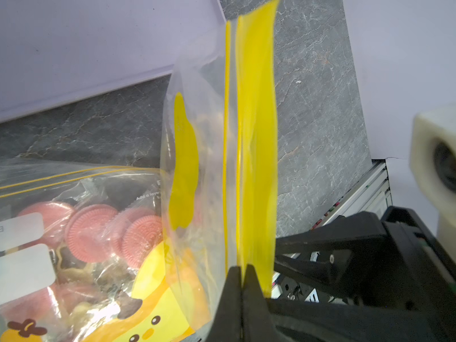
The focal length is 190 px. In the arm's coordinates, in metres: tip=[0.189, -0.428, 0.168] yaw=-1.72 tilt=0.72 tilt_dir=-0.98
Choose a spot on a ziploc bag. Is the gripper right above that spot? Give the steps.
Ziploc bag: at (64, 271)
Going straight down, the gripper lands at: (166, 215)
Error right in the picture ~ -0.083 m
Error up in the picture ~ -0.024 m
Picture right, in the arm's axes = (cos(yaw), sin(yaw)) = (cos(-1.72), sin(-1.72)) = (-0.149, -0.989)
Picture up, in the arm's axes = (-sin(yaw), cos(yaw)) = (0.989, -0.149)
Move = error right * picture right + error up * picture up = -0.083 * (-0.149, -0.989) + (-0.024) * (0.989, -0.149) = (-0.011, 0.086) m
Target = tip + move = (0.189, -0.428) + (-0.011, 0.086) = (0.178, -0.342) m
Distance to move = sqrt((-0.011)**2 + 0.086**2) = 0.087 m
Lined up (within 0.02 m)? 0.087 >= 0.02, so no
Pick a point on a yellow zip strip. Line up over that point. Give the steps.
Yellow zip strip: at (127, 169)
Going straight down, the gripper lands at: (166, 215)
Error right in the picture ~ -0.039 m
Error up in the picture ~ 0.050 m
Picture right, in the arm's axes = (cos(yaw), sin(yaw)) = (cos(-1.72), sin(-1.72)) = (-0.149, -0.989)
Picture up, in the arm's axes = (-sin(yaw), cos(yaw)) = (0.989, -0.149)
Move = error right * picture right + error up * picture up = -0.039 * (-0.149, -0.989) + 0.050 * (0.989, -0.149) = (0.055, 0.031) m
Target = tip + move = (0.189, -0.428) + (0.055, 0.031) = (0.244, -0.397) m
Distance to move = sqrt(0.055**2 + 0.031**2) = 0.063 m
Lined up before moving (within 0.02 m)? 0.063 >= 0.02, so no
